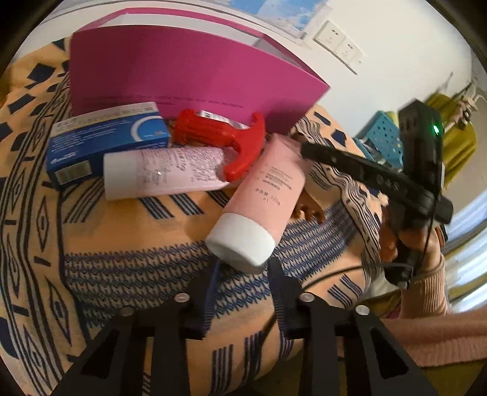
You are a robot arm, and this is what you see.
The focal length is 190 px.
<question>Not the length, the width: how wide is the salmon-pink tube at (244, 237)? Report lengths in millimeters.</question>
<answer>45 mm</answer>
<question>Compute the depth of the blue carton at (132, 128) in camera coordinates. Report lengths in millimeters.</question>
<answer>119 mm</answer>
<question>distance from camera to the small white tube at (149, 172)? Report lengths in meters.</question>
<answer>0.108 m</answer>
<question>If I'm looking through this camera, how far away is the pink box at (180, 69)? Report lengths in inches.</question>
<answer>4.8 in</answer>
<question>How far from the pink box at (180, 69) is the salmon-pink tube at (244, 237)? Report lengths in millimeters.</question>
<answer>154 mm</answer>
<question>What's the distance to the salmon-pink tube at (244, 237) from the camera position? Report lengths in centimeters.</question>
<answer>11.4 cm</answer>
